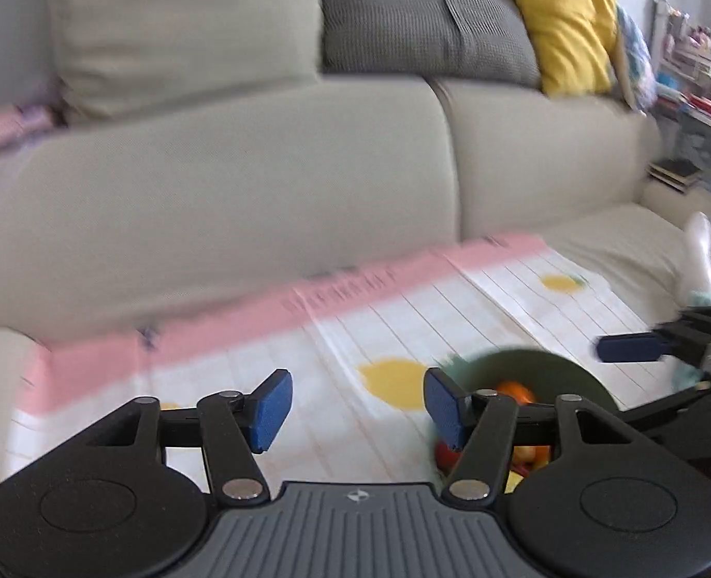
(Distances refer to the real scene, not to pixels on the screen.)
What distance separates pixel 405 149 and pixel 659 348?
19.85 inches

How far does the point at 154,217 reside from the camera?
0.47 meters

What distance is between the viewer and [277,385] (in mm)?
123

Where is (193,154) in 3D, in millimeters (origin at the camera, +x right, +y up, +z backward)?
(-222, 183, -474)

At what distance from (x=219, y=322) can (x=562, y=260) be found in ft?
1.83

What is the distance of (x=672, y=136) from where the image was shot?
3.188 feet

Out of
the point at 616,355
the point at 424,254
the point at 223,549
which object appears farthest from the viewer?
the point at 424,254

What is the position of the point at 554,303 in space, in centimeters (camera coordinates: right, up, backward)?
(29.2, -2.1, -51.4)

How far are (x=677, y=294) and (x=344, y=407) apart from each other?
653mm

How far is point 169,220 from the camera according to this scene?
479 millimetres

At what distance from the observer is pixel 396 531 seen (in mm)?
52

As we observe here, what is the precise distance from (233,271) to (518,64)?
67.6cm

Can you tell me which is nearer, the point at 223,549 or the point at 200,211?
the point at 223,549

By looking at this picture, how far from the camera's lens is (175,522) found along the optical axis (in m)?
0.05

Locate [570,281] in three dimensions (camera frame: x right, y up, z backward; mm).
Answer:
(345, 11, -554)

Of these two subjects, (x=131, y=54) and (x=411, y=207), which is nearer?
(x=131, y=54)

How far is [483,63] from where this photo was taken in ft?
2.02

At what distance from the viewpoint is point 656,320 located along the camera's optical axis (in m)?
0.49

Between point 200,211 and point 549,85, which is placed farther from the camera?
point 549,85

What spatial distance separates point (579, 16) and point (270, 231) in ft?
2.87

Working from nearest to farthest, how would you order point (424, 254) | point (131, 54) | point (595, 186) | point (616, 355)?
point (616, 355) < point (131, 54) < point (424, 254) < point (595, 186)

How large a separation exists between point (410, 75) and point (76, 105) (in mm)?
560

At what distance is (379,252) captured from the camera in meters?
0.62
